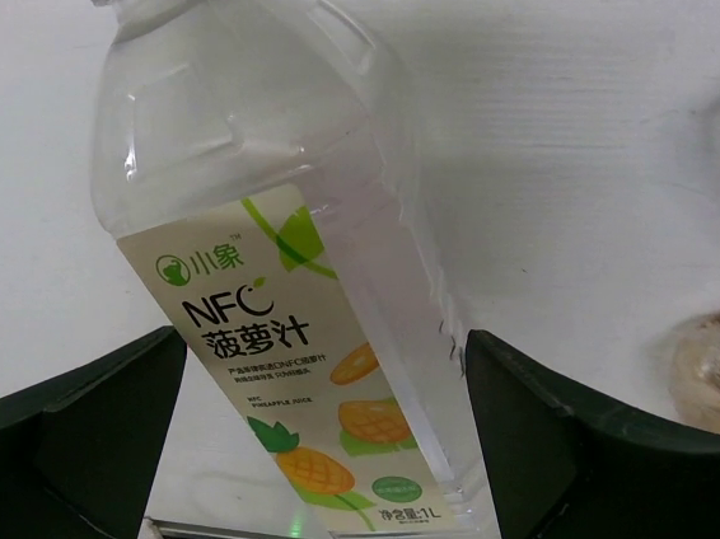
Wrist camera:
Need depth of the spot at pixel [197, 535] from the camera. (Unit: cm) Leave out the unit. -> 38
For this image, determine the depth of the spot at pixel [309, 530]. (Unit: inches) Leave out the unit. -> 14
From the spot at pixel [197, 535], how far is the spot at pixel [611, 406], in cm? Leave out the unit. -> 39
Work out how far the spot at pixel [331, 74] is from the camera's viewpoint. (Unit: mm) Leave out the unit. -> 161
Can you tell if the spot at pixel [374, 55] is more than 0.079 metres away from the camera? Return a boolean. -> true
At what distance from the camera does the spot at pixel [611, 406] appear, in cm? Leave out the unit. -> 9
